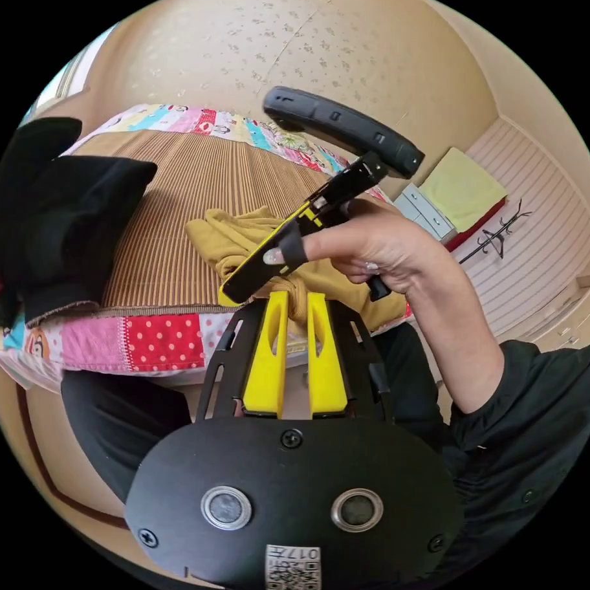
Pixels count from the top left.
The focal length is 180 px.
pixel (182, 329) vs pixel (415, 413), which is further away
pixel (415, 413)
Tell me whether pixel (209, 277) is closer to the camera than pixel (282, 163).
yes
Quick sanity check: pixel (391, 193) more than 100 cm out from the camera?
yes
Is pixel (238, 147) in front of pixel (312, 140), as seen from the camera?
yes
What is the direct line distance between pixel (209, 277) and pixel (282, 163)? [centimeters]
78.6
